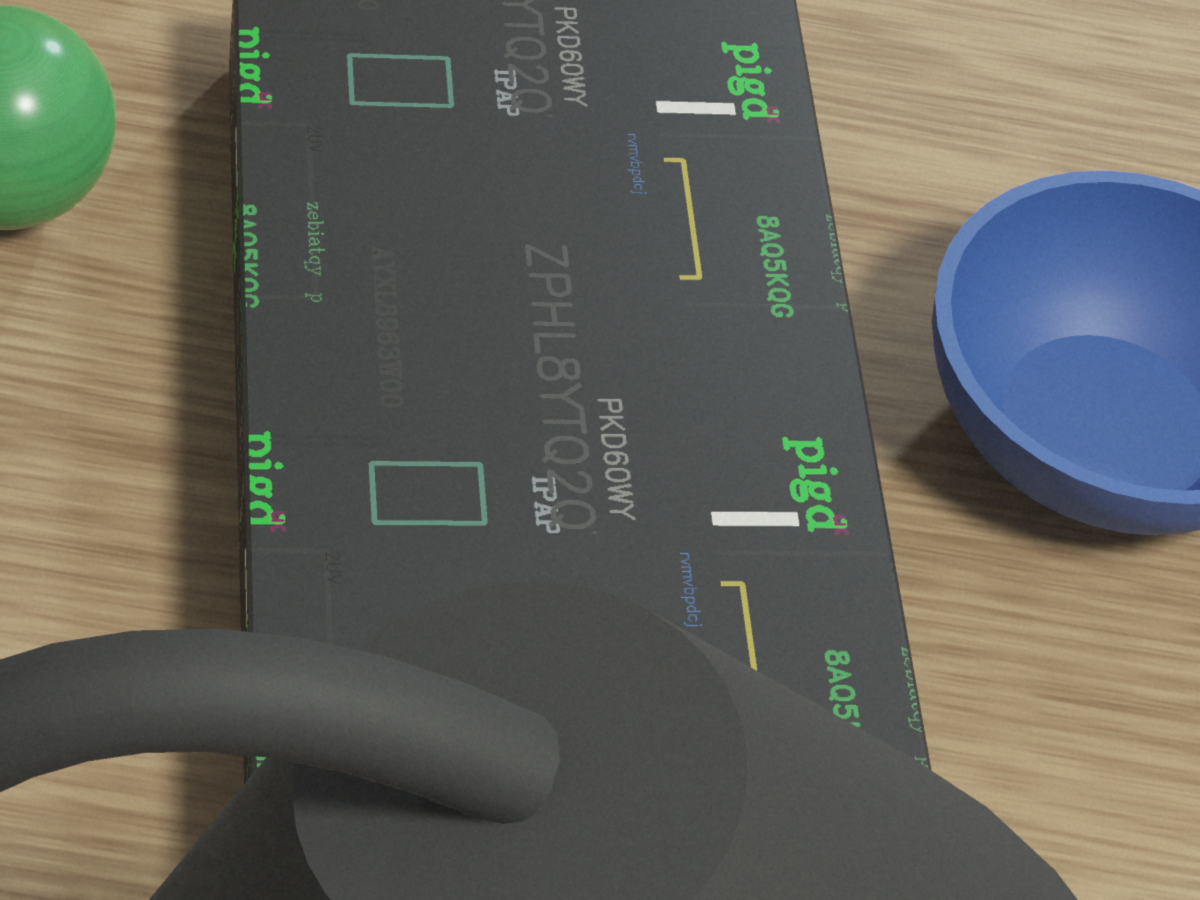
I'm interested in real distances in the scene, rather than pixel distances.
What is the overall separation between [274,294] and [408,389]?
0.032 meters

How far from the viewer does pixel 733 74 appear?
613mm

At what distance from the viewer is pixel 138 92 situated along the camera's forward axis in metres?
0.625

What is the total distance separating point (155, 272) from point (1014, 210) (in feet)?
0.548

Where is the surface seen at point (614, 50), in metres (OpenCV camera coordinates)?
(0.003, -0.079, 0.612)

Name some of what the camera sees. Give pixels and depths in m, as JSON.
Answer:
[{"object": "bowl", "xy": [1081, 345], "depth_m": 0.612}]

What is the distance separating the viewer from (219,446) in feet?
1.883

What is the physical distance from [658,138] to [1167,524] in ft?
0.407

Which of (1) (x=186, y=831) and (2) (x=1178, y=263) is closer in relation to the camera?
(1) (x=186, y=831)

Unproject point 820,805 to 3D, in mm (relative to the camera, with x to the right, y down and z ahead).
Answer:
(20, 32, 280)

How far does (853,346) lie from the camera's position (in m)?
0.574

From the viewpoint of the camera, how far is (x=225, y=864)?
28.8 cm

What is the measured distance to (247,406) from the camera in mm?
547

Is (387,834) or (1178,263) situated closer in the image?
(387,834)

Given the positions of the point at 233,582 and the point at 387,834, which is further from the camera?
the point at 233,582

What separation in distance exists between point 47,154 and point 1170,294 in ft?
0.727

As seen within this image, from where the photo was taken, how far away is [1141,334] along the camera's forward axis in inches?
24.19

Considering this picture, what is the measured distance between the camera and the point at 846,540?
0.546m
